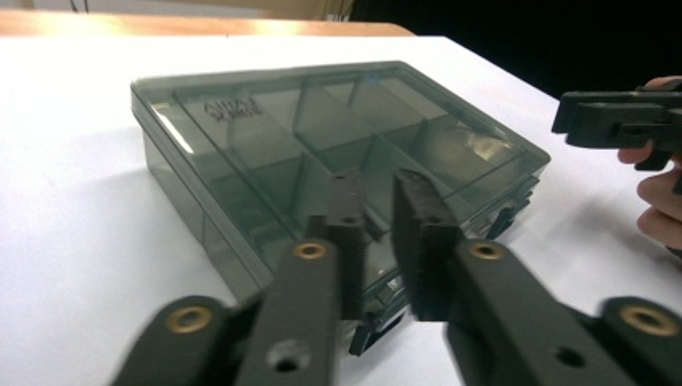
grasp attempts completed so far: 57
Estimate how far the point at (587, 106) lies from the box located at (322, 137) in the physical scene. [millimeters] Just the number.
141
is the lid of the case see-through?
yes, it is
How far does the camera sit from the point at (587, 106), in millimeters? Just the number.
183
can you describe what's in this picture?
a translucent grey-green plastic case with divided compartments sits on a white surface, with black gripper fingers in front of it and a hand holding a dark device at the right.
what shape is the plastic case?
it's a flat rectangular box with slightly rounded corners.
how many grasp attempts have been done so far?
57 grasp attempts have been completed so far.
